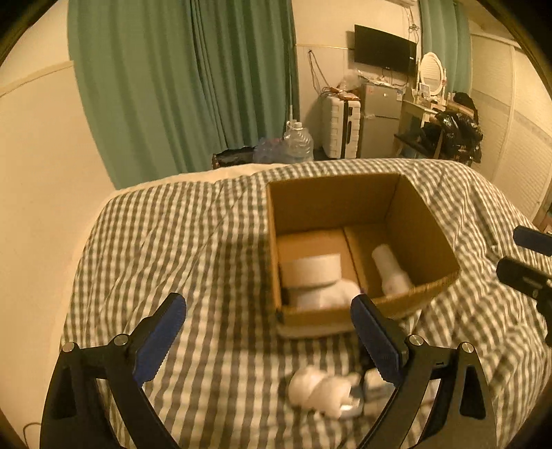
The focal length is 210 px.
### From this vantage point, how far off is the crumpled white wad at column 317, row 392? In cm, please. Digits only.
16.7

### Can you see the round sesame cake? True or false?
false

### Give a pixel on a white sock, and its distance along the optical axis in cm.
column 331, row 294, 22.8 cm

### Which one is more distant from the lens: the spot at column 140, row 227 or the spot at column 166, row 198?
spot at column 166, row 198

